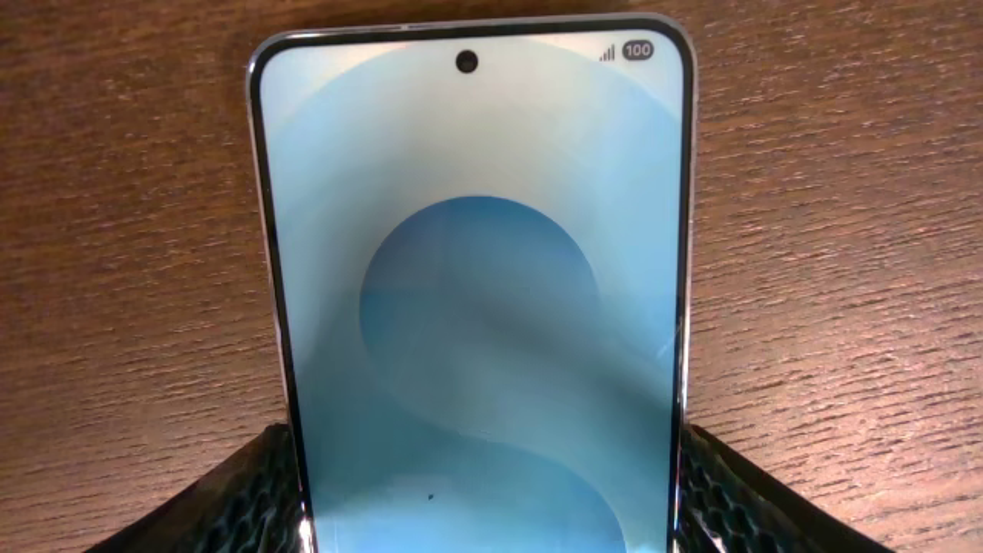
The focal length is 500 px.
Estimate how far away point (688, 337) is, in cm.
9.5
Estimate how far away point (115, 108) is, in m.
0.087
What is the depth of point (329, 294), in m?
0.078
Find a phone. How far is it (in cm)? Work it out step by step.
Position in the image: (476, 145)
Endpoints: (272, 283), (688, 283)
Apparent size = 688 − 272 = 416 px
True size ≈ 6.7 cm
Depth = focal length × true size ÷ apparent size = 500 × 6.7 ÷ 416 = 8.1 cm
